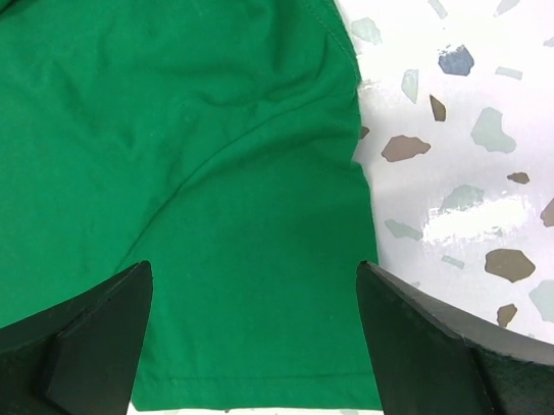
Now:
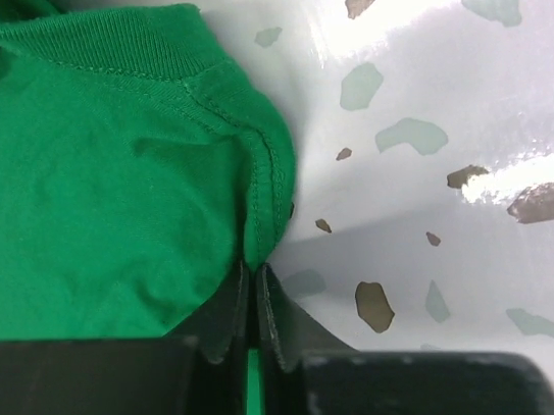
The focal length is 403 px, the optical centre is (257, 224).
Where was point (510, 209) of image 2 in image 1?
[382, 153]
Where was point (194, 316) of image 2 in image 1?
on the gripper
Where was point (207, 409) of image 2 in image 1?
on the gripper
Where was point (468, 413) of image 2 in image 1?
on the gripper
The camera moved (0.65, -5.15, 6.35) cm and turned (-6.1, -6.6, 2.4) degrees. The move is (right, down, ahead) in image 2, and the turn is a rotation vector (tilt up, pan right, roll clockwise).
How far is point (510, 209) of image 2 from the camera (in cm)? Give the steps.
Match in image 1: (382, 153)
Lens distortion: small
Corrected for the turn = (382, 153) rotated by (6.1, 6.6, -2.4) degrees = (435, 97)
Parallax in y = 97 - 209 = -112 px
Pixels from centre = 97 - 224 = -127 px
Depth = (focal length × move down - pixels from centre × move ahead) / parallax = (403 × (-5.15) - (-127) × 6.35) / (-112) = (-2075.45 - (-806.45)) / (-112) = -1269 / (-112) = 11.3 cm
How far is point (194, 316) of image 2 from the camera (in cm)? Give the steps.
Match in image 1: it moves with the camera, so can't triangulate
Depth ≈ 9.2 cm
